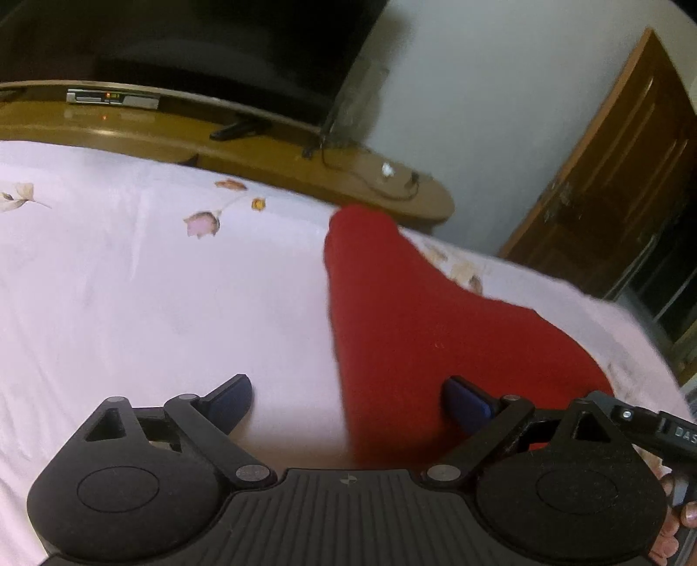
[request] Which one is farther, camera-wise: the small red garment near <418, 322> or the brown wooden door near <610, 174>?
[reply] The brown wooden door
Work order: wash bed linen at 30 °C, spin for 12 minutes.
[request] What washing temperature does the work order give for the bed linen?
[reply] 30 °C
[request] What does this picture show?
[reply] A two-jawed black gripper is at a piece of cloth above a flower-patterned sheet, with a dark screen on a wooden stand and a door in the background.
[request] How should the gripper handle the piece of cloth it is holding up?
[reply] Pinch the fabric firmly and lift it slowly so that it doesn't slip or snag.
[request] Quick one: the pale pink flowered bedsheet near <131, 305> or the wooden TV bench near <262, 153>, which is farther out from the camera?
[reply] The wooden TV bench
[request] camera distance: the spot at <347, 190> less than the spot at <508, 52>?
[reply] Yes
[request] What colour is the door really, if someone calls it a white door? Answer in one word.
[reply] Brown
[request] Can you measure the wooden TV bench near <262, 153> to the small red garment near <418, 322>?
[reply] Roughly 0.571 meters
